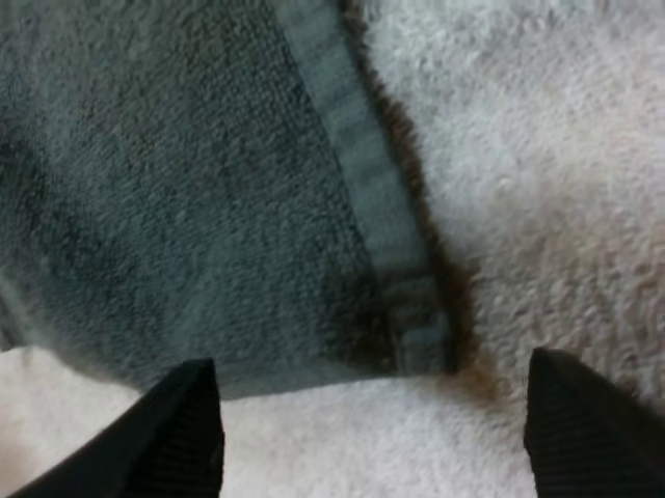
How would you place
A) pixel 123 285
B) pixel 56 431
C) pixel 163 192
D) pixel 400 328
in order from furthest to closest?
pixel 56 431 → pixel 123 285 → pixel 163 192 → pixel 400 328

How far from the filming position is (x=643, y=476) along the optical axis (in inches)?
3.04

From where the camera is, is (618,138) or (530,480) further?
(530,480)

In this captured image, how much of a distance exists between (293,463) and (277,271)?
0.058m

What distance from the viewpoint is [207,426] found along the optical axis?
0.106 meters

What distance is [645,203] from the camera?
101 millimetres

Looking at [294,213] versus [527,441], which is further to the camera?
[294,213]

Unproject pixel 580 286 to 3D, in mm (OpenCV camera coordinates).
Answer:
(42, 5, 111)

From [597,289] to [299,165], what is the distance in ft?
0.244

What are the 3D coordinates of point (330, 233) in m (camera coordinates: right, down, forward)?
(-0.002, -0.006, 0.150)

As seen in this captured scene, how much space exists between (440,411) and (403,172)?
5.3 centimetres

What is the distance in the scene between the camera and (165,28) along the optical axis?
17.3cm

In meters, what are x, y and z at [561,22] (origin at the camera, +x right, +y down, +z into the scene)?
(0.036, -0.038, 0.103)

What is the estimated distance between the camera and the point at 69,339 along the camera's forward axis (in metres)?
0.260

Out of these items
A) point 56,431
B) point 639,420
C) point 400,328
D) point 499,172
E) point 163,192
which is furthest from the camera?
point 56,431

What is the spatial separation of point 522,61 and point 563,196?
2.4 cm

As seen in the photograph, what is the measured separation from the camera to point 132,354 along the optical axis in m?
0.230

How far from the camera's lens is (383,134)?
0.132 meters

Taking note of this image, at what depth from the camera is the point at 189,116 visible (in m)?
0.176

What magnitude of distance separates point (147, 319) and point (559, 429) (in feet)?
0.504

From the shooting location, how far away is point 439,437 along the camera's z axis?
0.466 ft

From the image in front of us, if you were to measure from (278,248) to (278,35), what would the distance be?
2.04 inches

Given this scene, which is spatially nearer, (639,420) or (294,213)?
(639,420)
